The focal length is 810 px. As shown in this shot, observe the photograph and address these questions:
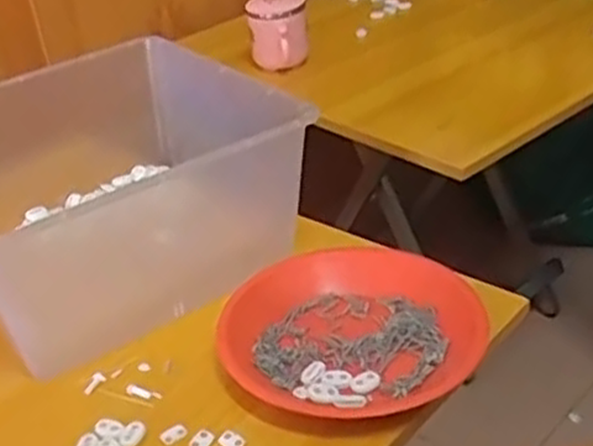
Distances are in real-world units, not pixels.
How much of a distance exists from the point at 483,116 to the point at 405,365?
38.72 inches

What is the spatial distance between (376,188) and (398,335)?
567 millimetres

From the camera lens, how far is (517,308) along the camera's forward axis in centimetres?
64.9

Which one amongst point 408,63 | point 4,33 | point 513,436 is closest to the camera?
point 4,33

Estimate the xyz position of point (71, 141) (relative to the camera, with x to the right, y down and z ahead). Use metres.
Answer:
(-0.251, -0.091, 0.891)

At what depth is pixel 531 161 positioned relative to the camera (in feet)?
4.565

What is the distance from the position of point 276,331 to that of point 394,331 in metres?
0.092

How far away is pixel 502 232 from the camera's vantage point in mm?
1361

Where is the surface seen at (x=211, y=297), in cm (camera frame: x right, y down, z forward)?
(-7.1, 6.2, 67.1)

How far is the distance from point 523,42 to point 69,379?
97.6cm

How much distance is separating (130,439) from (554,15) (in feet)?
3.177

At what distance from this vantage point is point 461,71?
4.700 feet

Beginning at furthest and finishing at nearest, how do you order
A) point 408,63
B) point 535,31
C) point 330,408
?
point 408,63
point 535,31
point 330,408

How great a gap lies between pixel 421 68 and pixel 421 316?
906mm

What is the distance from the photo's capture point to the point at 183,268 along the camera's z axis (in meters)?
0.652

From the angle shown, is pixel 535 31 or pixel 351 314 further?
pixel 535 31

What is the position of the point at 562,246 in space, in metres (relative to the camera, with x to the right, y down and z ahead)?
(0.458, 0.041, 1.422)

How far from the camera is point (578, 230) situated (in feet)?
4.704

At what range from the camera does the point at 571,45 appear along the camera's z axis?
1.263m

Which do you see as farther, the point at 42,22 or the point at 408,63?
the point at 408,63

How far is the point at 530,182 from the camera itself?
140.7 centimetres

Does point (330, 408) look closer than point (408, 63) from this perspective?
Yes

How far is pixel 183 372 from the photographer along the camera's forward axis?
1.971 ft
